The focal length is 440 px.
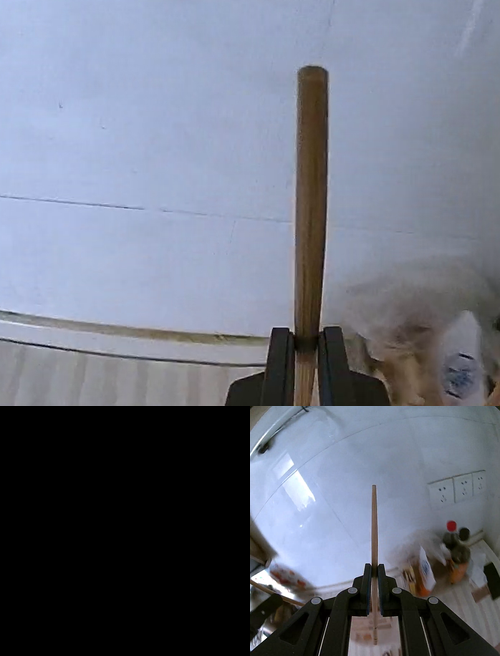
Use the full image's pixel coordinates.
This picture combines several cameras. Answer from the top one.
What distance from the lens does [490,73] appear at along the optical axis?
11.18 inches

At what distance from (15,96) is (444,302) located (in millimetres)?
440

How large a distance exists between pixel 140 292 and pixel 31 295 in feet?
0.447

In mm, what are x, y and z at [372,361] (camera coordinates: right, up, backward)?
(122, -161, -410)

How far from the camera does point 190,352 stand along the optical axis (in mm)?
502

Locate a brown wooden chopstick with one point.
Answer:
(310, 196)

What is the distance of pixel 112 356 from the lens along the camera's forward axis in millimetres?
506

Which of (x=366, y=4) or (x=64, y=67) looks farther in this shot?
(x=64, y=67)

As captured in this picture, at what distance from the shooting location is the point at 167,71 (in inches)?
11.40

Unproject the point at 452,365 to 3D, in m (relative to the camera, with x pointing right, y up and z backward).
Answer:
(0.191, -0.156, -0.366)

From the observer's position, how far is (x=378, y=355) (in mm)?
396

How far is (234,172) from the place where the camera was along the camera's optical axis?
34.6 centimetres

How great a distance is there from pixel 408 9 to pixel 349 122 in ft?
0.317

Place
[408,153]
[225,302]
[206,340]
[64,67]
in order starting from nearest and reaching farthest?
[64,67] < [408,153] < [225,302] < [206,340]

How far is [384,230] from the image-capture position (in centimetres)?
38.9

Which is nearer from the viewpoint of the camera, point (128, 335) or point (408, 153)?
point (408, 153)

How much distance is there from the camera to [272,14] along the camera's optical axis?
0.867 ft

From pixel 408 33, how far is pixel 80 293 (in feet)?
1.323
